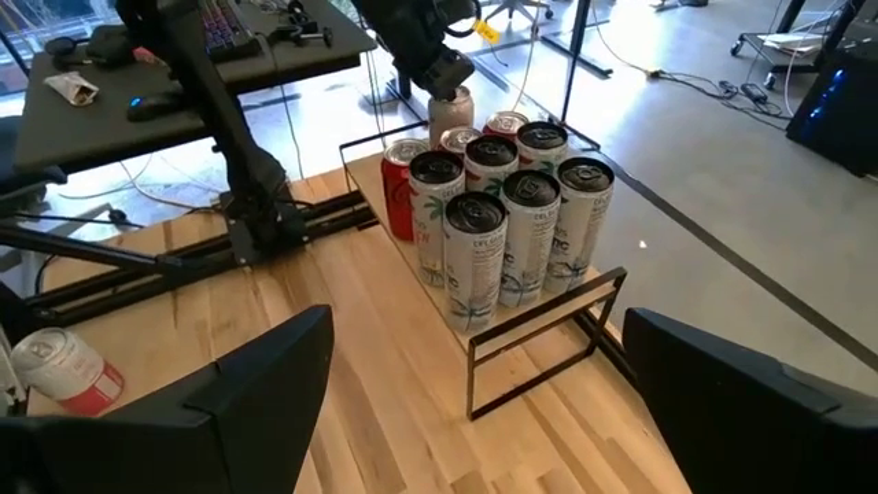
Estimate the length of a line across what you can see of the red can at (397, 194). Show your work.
Physical size ~ 12.3 cm
Edge pixels: (391, 231), (408, 139)
Size in pixels = sqrt((408 - 391)**2 + (231 - 139)**2) = 94 px
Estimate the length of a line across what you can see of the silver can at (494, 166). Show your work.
Physical size ~ 5.3 cm
Edge pixels: (465, 166), (517, 166)
Size in pixels = 517 - 465 = 52 px
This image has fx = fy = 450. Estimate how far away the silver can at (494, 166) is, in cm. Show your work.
Distance from the camera = focal length * physical size / size in pixels = 450 * 5.3 / 52 = 45.9 cm
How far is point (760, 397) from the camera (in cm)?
6.8
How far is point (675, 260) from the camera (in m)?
1.913
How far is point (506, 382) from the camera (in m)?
0.603
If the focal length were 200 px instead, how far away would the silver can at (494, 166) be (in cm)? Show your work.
Distance from the camera = focal length * physical size / size in pixels = 200 * 5.3 / 52 = 20.4 cm
